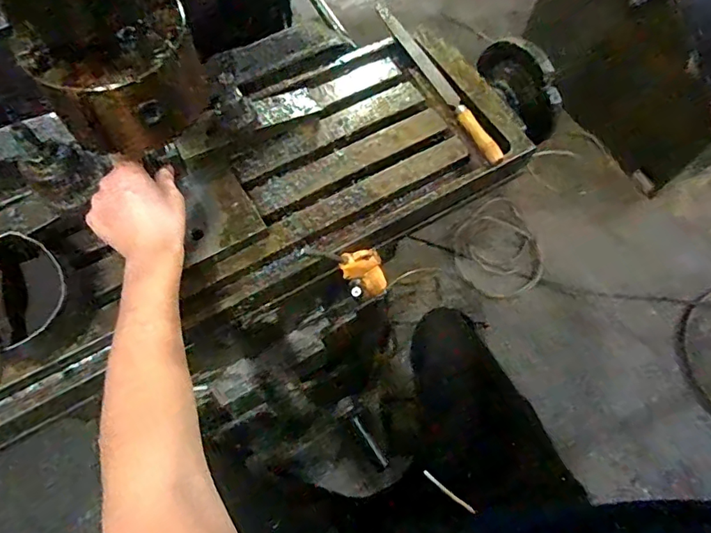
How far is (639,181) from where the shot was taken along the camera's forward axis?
1645 mm

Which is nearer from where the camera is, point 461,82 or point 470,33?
point 461,82

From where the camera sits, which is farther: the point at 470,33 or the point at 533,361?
the point at 470,33

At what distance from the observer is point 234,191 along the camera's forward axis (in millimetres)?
522

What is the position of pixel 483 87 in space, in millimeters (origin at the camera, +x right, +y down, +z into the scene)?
(161, -226, 624)

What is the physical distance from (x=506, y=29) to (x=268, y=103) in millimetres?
1958

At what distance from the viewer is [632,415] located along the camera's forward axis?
4.487 feet

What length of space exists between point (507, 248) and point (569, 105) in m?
0.75

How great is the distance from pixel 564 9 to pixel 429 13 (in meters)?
0.62

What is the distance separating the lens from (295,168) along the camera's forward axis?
0.57m

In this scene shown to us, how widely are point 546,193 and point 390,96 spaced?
1.20m

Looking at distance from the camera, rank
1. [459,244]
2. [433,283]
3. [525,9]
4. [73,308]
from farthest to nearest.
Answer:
[525,9], [459,244], [433,283], [73,308]

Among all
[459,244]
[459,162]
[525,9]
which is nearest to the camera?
[459,162]

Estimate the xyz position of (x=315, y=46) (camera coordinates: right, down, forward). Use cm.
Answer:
(-5.1, -27.9, 62.5)

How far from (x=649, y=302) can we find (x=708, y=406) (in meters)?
0.32

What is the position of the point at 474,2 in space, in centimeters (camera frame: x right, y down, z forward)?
(50.4, -112.5, 210.4)

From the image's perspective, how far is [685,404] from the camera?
1391 millimetres

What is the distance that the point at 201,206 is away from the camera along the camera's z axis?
0.51 m

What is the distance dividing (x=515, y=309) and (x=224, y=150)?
112.9cm

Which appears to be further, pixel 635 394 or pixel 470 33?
pixel 470 33

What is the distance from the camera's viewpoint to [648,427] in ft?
4.45

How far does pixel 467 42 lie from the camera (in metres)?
2.16

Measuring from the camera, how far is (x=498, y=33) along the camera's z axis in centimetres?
214.1
